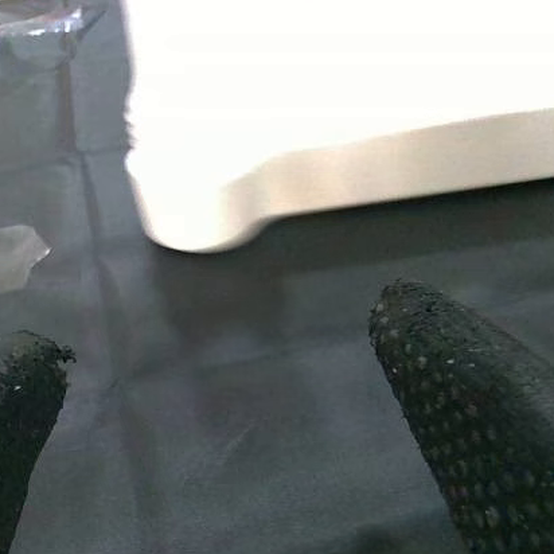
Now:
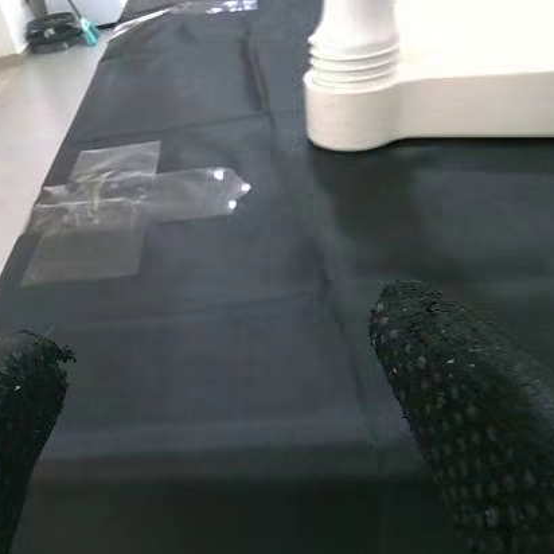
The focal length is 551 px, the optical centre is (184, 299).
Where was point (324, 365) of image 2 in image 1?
[106, 492]
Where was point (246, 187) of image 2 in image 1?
[46, 250]
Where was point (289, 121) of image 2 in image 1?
[102, 163]
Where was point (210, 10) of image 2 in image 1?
[33, 31]
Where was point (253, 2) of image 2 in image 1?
[77, 21]
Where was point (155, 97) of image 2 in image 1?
out of view
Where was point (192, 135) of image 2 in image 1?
out of view
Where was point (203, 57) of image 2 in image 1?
[21, 87]
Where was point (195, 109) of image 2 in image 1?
[4, 153]
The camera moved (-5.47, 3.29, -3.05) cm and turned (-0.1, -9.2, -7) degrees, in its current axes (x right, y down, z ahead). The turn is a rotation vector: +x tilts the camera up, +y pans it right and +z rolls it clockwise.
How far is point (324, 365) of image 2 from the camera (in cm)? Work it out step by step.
In image 1: (106, 492)
Lens distortion: small
With the camera's turn undone = (106, 492) rotated by (0.1, 9.2, 7) degrees = (172, 483)
Parallax in x = 172 - 324 = -152 px
Pixels from centre = 172 - 184 = -12 px
Depth = (focal length · move right - pixels from centre · move ahead) / parallax = (551 · (-5.47) - (-12) · (-3.05)) / (-152) = (-3013.97 - 36.6) / (-152) = -3050.57 / (-152) = 20.1 cm
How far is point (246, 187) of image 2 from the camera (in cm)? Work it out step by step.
In image 1: (46, 250)
Lens distortion: small
With the camera's turn undone = (46, 250) rotated by (0.1, 9.2, 7) degrees = (144, 240)
Parallax in x = 144 - 246 = -102 px
Pixels from centre = 144 - 184 = -40 px
Depth = (focal length · move right - pixels from centre · move ahead) / parallax = (551 · (-5.47) - (-40) · (-3.05)) / (-102) = (-3013.97 - 122) / (-102) = -3135.97 / (-102) = 30.7 cm
